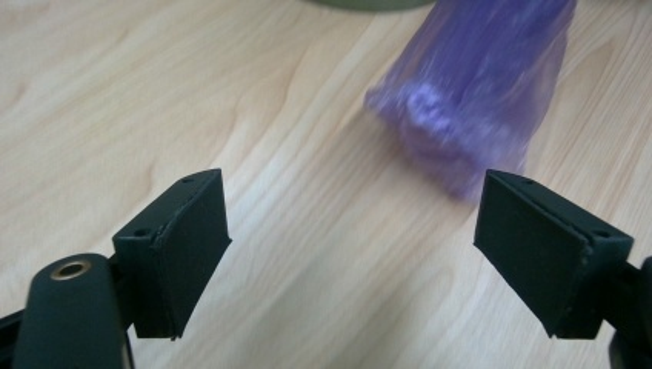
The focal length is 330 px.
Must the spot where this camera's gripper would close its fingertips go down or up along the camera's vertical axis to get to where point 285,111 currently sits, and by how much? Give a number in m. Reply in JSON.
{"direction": "up", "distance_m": 0.046}

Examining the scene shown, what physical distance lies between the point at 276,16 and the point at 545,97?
0.552ft

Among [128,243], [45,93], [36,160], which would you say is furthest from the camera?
[45,93]

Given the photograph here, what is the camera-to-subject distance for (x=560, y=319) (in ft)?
0.230

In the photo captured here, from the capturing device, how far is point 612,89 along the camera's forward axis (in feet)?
0.617

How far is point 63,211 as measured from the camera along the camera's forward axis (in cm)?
14.5

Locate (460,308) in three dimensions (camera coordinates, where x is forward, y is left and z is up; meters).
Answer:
(0.128, -0.052, -0.048)

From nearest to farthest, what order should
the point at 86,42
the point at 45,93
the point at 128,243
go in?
the point at 128,243, the point at 45,93, the point at 86,42

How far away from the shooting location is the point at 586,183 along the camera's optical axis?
15.7cm

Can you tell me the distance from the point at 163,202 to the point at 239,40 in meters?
0.156

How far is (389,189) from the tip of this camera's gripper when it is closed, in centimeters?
4.5

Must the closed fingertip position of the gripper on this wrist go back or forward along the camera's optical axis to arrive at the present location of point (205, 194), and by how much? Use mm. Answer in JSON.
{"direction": "back", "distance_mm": 28}

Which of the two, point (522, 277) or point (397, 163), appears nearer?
point (522, 277)

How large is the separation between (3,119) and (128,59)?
68 mm

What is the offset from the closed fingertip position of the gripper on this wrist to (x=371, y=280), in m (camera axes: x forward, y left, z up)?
(0.020, -0.008, -0.031)

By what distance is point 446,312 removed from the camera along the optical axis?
0.127m

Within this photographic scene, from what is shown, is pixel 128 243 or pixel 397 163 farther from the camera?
pixel 397 163

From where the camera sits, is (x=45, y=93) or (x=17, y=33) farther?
(x=17, y=33)

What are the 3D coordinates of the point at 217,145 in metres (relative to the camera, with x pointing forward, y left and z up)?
(0.165, 0.054, 0.019)

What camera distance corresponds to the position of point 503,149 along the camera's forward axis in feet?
0.491

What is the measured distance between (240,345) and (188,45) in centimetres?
17.2

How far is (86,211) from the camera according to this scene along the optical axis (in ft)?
0.478

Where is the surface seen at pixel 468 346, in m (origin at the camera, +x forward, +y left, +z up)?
(0.122, -0.052, -0.060)

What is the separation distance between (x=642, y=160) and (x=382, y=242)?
0.139m

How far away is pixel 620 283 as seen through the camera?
6.4cm

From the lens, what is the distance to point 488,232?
9.4cm

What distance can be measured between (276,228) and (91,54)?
0.160 metres
